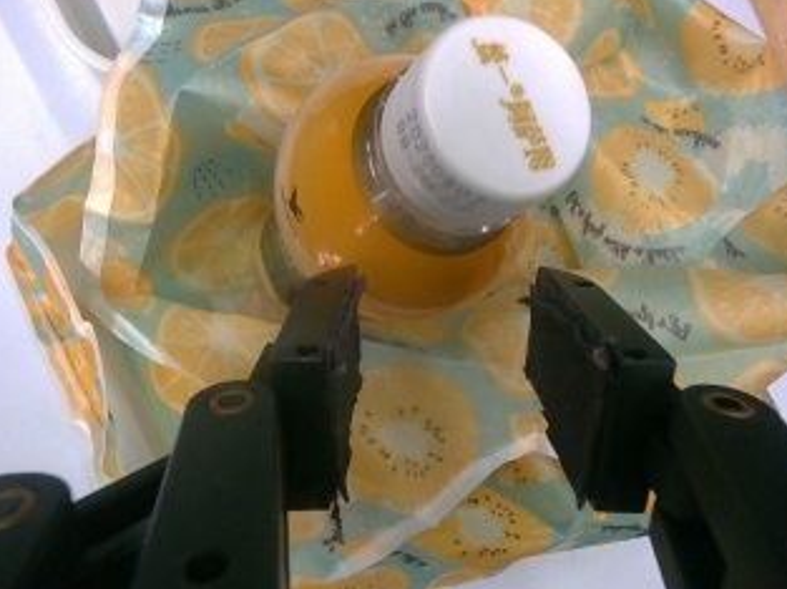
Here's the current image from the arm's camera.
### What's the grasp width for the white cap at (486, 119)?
3.3 cm

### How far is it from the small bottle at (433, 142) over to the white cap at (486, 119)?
0.9 cm

